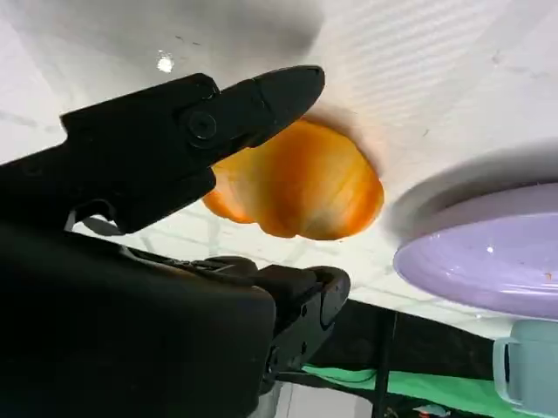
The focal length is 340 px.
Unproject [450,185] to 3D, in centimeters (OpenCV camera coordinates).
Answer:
(9.2, -1.5, 18.2)

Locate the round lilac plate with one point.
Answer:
(488, 260)

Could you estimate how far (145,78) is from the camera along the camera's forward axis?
0.160 metres

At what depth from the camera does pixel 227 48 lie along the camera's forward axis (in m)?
0.133

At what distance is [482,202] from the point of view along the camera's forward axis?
16.2 cm

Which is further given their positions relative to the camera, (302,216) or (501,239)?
(501,239)

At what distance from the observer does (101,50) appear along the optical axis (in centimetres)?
15.0

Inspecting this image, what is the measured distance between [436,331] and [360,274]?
0.484m

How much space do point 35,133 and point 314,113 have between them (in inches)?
8.20

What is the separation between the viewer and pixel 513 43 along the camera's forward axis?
105mm

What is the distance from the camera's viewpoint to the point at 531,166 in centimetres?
15.4

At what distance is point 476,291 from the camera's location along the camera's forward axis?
276 millimetres

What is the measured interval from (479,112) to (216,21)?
106mm

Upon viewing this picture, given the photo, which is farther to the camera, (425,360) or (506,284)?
(425,360)

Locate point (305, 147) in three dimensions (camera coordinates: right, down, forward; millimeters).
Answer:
(12, -29, 151)

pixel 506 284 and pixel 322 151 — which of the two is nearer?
pixel 322 151

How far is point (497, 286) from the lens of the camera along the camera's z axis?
0.898ft

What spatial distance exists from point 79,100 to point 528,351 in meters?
0.475
